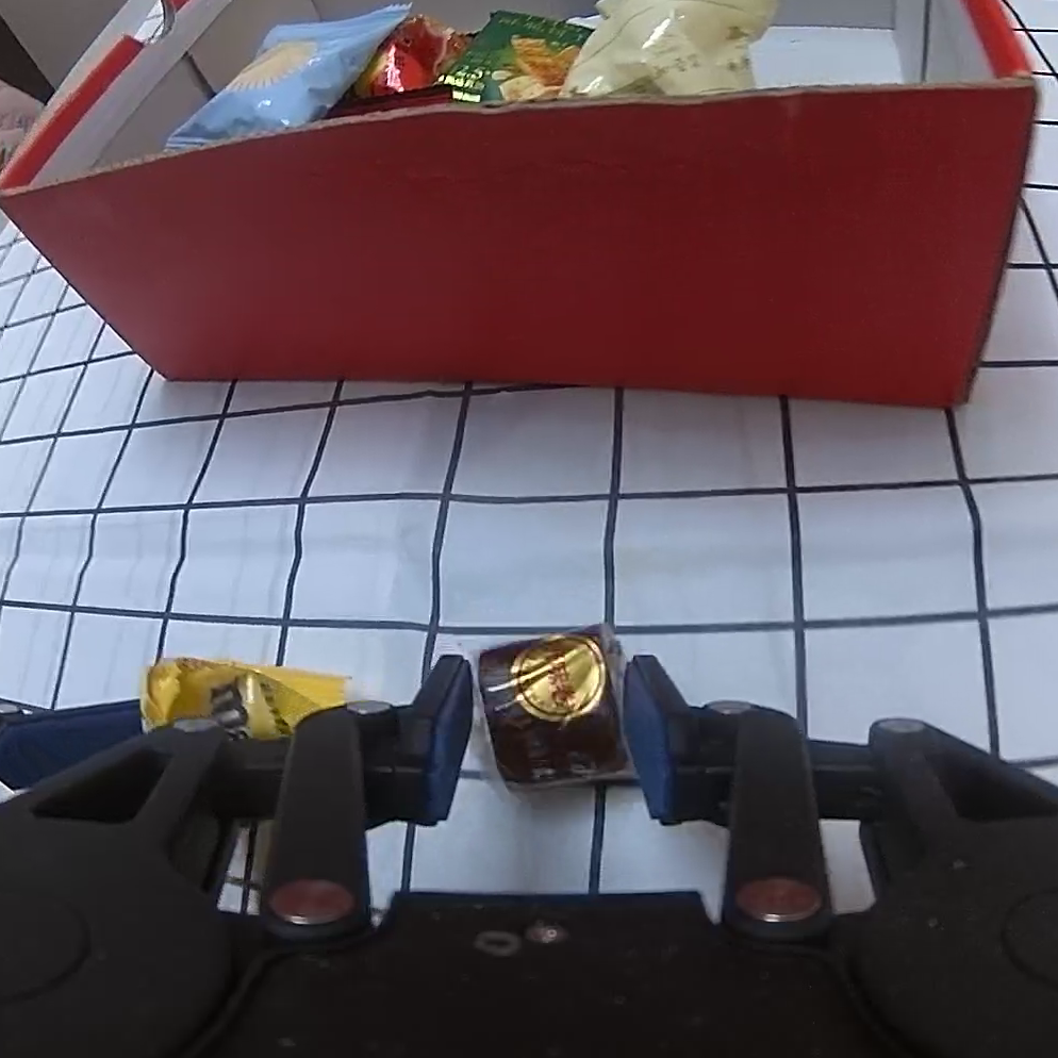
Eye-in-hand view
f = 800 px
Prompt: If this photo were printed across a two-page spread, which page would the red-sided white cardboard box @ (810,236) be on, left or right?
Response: Right.

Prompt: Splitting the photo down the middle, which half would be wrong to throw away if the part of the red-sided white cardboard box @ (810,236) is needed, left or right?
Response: Right.

